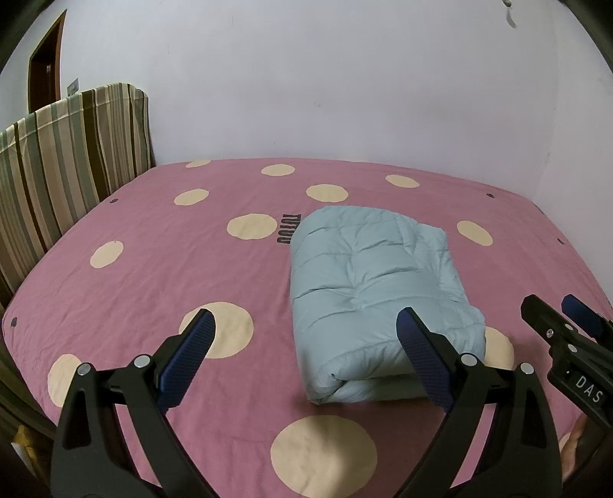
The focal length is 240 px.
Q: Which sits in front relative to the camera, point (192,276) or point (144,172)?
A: Point (192,276), I think.
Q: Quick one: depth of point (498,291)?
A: 0.35 metres or so.
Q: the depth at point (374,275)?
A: Depth: 0.25 metres.
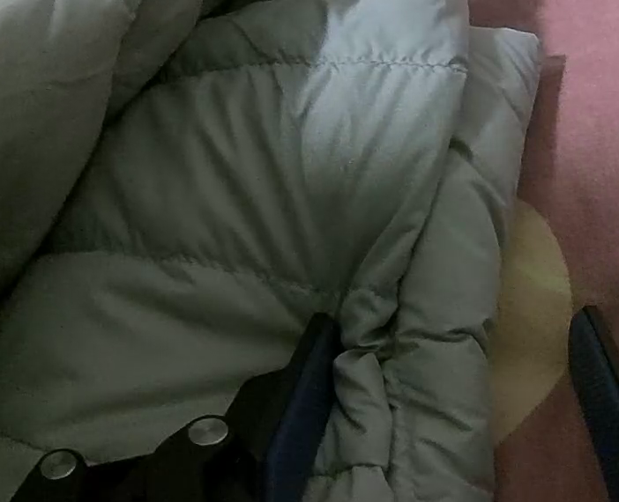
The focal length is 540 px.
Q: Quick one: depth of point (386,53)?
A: 0.13 metres or so.
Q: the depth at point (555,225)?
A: Depth: 0.13 metres.
